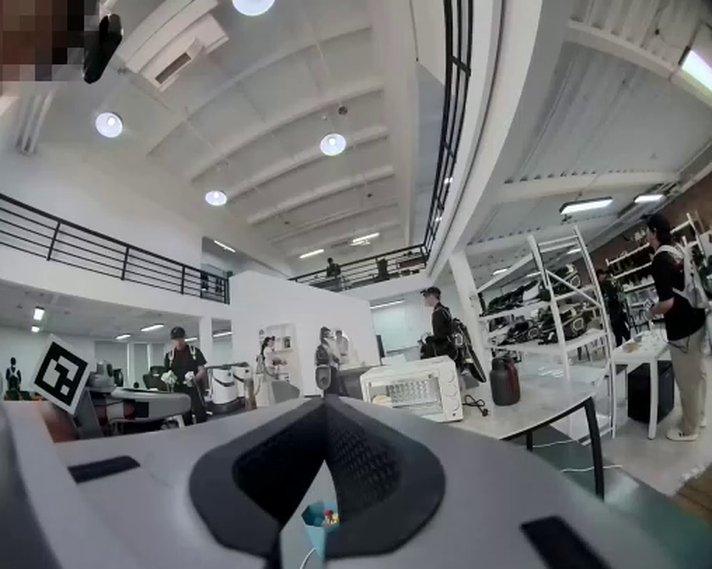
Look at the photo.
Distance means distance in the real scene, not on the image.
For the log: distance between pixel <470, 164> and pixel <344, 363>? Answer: It comes to 3.99 m.
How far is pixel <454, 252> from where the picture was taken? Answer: Estimated at 3.59 m.
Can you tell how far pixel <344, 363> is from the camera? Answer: Close to 4.29 m.
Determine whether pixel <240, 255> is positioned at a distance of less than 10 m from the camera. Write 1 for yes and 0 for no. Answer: 1
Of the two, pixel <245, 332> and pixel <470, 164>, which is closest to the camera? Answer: Pixel <470, 164> is the nearer one.
